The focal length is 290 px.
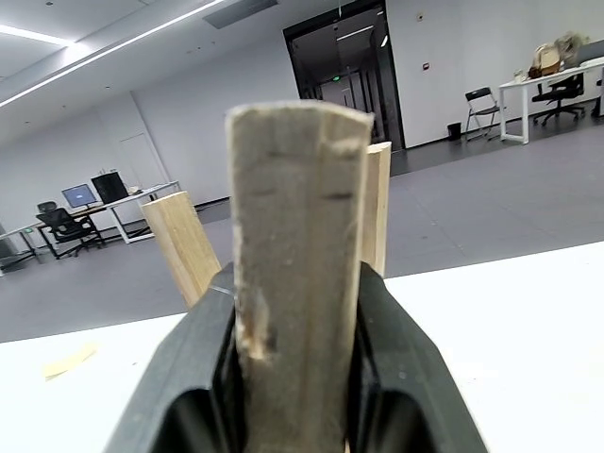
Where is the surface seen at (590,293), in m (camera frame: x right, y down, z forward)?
(0.307, 0.054, 0.299)

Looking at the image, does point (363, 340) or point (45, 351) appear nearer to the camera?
point (363, 340)

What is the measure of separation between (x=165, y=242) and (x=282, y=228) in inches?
8.22

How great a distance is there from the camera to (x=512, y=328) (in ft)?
0.952

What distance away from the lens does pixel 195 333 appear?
6.2cm

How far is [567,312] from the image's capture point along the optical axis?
0.288 meters

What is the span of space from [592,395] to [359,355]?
0.900 ft

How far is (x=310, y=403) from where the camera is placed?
0.063 metres

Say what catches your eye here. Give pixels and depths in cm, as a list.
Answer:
- stool leg (298, 283): 6.1 cm

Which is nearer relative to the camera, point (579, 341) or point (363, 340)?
point (363, 340)

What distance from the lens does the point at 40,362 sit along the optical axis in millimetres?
460

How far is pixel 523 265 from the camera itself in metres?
0.373

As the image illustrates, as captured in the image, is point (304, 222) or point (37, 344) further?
point (37, 344)

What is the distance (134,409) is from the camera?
0.179 feet

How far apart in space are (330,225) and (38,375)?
59.1cm

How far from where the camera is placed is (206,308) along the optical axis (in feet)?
0.224

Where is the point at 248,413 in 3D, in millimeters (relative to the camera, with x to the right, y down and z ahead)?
(-12, 39, 65)

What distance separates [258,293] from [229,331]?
0.037 ft
